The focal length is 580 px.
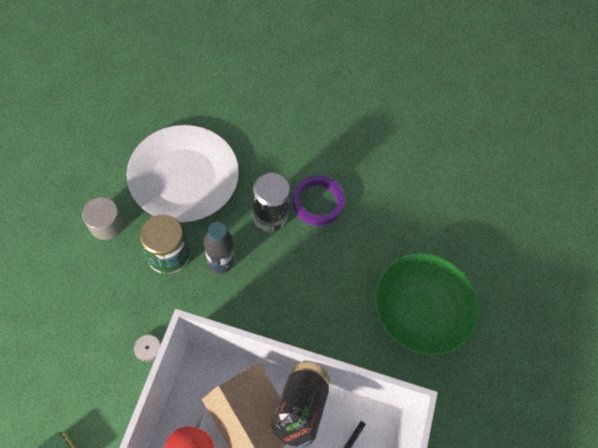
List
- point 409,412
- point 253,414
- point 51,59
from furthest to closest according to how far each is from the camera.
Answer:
1. point 51,59
2. point 409,412
3. point 253,414

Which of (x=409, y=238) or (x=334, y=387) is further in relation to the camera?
(x=409, y=238)

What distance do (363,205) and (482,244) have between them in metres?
0.24

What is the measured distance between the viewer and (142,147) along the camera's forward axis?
112.9 centimetres

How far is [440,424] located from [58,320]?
67.8cm

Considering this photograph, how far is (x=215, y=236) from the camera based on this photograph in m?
0.93

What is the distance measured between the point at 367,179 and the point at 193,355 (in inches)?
18.85

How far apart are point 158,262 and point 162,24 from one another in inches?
23.04

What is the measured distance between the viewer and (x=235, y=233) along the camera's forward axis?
109.3 centimetres

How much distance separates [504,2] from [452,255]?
0.69m

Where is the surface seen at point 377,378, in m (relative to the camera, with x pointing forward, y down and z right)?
(0.838, 0.223, 0.113)

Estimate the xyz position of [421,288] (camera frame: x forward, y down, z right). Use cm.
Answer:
(107.5, 12.0, 22.8)

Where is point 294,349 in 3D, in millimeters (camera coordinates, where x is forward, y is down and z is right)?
(844, 183, -6)

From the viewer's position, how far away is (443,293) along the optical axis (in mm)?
1066

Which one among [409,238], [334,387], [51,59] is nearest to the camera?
[334,387]

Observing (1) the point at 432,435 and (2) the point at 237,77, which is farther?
(2) the point at 237,77

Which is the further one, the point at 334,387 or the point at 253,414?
the point at 334,387

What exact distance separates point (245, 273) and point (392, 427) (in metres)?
0.37

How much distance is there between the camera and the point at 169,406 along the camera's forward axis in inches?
37.63

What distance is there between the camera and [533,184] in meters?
1.19

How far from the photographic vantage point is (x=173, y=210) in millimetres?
1089

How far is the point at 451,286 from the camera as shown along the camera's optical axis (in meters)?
1.06

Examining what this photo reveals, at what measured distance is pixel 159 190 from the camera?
1.11 metres
